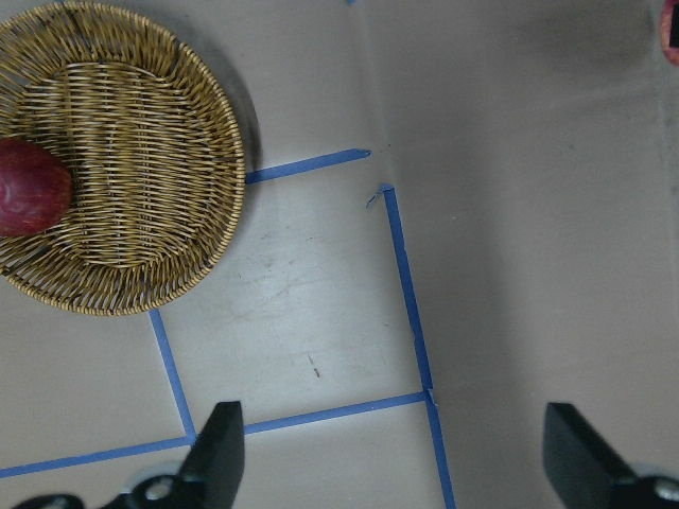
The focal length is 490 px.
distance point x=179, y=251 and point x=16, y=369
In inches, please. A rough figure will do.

8

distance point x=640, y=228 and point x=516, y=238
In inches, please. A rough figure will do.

4

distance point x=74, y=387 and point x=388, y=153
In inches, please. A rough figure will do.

15

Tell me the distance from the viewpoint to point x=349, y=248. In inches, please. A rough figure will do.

17

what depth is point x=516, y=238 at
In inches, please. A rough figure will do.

17

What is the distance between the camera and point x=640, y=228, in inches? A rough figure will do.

17

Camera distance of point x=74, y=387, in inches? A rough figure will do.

19

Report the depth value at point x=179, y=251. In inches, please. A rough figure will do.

17

